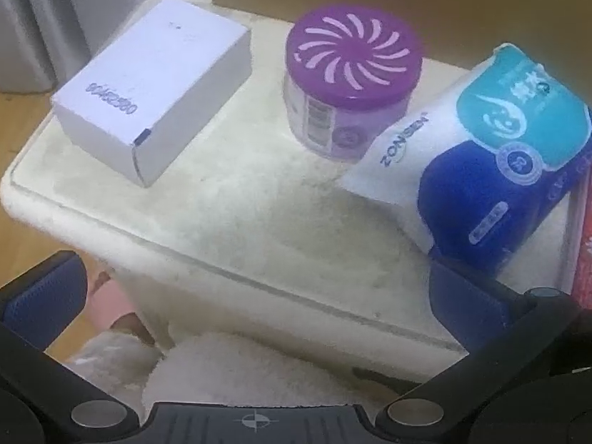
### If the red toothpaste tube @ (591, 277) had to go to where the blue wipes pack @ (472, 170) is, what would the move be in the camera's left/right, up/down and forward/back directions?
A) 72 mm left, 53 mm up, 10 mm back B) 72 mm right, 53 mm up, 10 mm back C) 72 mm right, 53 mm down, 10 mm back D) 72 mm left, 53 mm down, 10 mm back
A) 72 mm left, 53 mm up, 10 mm back

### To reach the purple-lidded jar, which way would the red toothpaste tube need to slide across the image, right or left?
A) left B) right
A) left

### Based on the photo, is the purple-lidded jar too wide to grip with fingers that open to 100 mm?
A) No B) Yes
A) No

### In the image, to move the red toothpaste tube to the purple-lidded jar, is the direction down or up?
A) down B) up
B) up

